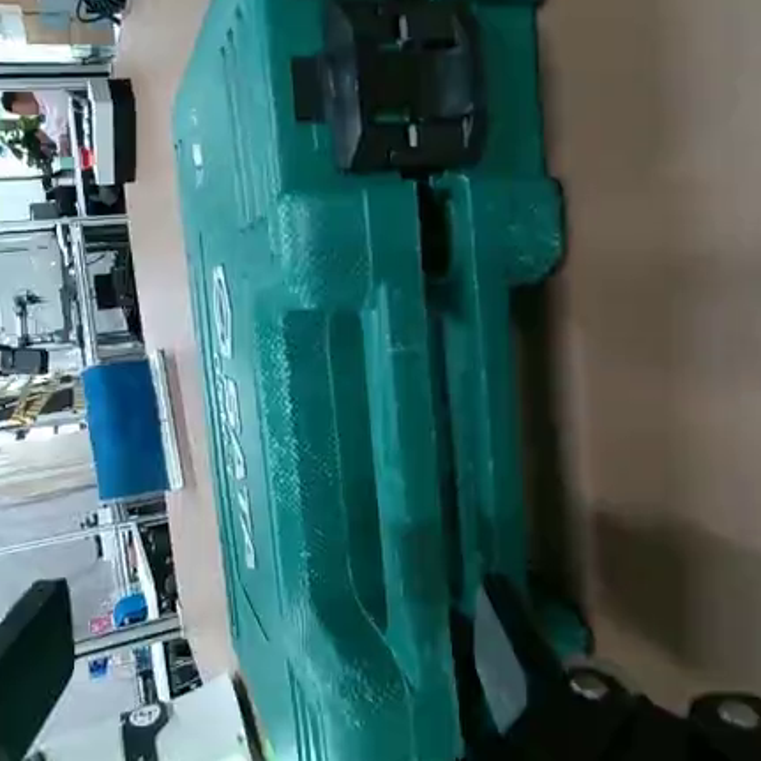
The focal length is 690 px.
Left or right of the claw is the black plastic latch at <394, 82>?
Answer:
right
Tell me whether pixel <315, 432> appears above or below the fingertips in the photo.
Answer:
above
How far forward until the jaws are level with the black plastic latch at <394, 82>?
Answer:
4.3 cm
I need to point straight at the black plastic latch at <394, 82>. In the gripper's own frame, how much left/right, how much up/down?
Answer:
right: 2.9 cm / up: 12.0 cm
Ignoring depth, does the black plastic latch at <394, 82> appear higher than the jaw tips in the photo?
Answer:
yes
